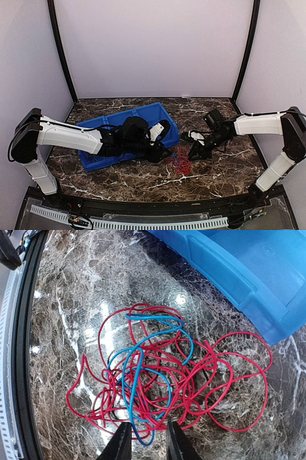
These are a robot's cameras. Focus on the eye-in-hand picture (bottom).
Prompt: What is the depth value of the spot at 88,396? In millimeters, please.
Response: 164 millimeters

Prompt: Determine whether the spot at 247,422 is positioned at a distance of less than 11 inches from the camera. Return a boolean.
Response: true

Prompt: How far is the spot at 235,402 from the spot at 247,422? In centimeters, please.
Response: 2.4 centimeters

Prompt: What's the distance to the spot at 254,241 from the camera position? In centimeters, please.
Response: 15.3 centimeters

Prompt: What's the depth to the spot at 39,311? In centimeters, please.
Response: 21.5 centimeters

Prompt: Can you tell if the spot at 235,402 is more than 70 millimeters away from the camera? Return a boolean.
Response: true

